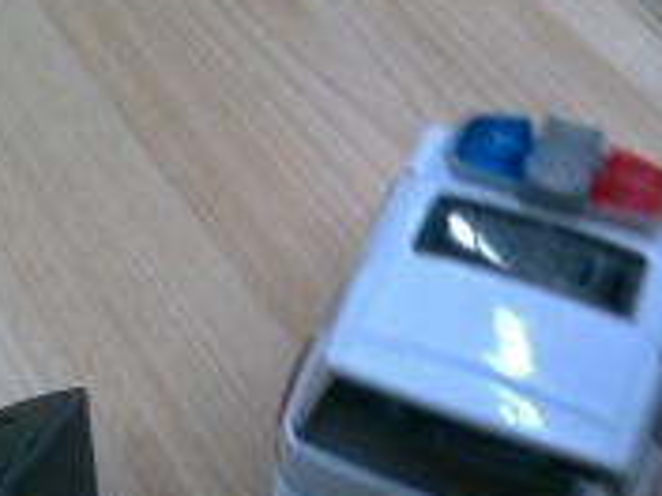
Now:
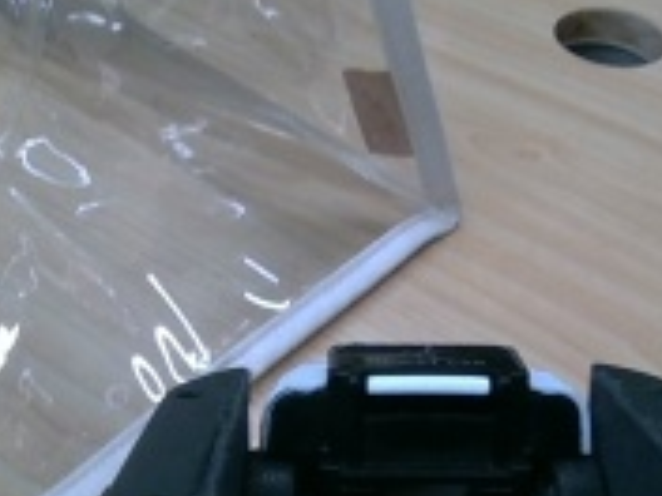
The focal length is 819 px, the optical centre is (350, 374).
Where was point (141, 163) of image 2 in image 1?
out of view
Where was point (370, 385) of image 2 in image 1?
moved
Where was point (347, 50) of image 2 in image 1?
out of view
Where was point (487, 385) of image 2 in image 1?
moved
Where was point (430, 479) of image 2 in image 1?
moved
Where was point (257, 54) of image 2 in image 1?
out of view
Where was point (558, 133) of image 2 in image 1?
out of view
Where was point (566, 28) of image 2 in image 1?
out of view
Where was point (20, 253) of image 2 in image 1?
out of view
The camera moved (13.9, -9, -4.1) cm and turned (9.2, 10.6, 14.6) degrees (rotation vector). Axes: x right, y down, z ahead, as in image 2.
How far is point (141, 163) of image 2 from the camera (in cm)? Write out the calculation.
In image 1: out of view, so can't triangulate
Estimated depth ~ 29.5 cm
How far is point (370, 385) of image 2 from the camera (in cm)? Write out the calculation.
In image 1: it moved, so can't triangulate
Estimated depth ~ 9.4 cm
